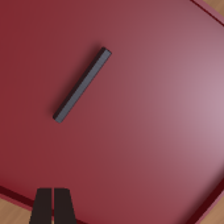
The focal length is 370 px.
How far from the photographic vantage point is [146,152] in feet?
0.997

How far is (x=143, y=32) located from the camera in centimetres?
26.4

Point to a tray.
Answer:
[34, 44]

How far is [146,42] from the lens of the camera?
0.268m

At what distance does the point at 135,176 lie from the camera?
1.020ft
